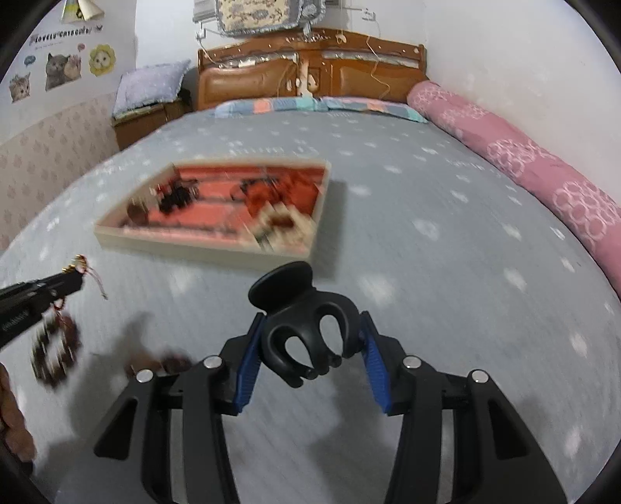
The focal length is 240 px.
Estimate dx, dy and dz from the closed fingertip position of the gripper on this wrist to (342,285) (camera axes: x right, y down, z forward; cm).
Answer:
(2.9, -0.7, 9.7)

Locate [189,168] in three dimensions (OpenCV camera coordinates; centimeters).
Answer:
(-24.8, -17.5, 42.1)

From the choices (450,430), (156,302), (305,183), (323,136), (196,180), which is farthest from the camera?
(323,136)

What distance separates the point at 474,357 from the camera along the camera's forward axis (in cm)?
15.6

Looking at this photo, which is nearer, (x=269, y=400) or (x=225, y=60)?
(x=269, y=400)

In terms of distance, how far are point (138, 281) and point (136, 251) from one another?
5.7 cm

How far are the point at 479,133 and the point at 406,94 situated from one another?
0.912m

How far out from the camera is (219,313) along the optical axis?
0.647ft

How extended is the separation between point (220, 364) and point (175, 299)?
0.560 ft

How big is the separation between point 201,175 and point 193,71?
1773 millimetres

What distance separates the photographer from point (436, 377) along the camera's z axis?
62mm

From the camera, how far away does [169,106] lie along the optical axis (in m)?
1.269

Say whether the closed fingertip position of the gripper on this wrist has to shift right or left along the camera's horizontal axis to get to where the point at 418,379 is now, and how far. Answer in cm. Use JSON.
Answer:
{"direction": "right", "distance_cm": 3.3}

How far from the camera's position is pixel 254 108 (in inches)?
45.86

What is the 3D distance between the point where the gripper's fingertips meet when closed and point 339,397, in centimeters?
6.9

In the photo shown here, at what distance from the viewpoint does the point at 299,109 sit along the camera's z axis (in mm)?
1172

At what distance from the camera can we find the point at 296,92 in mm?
1430

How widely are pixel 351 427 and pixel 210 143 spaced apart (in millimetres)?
802

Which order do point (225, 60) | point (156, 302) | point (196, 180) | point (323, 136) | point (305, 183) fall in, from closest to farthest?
1. point (156, 302)
2. point (305, 183)
3. point (196, 180)
4. point (323, 136)
5. point (225, 60)

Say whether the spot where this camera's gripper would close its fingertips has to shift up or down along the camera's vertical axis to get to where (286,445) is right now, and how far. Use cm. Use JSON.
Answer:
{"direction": "down", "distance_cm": 8.8}

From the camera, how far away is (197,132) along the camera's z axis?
84.7 cm

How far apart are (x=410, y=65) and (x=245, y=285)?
6.744 feet

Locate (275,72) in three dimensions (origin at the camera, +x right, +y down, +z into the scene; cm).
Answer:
(-25.4, -131.5, 134.3)

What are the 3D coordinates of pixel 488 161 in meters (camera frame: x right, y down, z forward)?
(0.651, -0.341, 0.651)

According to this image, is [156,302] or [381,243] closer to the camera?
[156,302]

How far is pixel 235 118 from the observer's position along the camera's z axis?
1070 mm

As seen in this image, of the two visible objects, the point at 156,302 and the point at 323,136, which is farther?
the point at 323,136
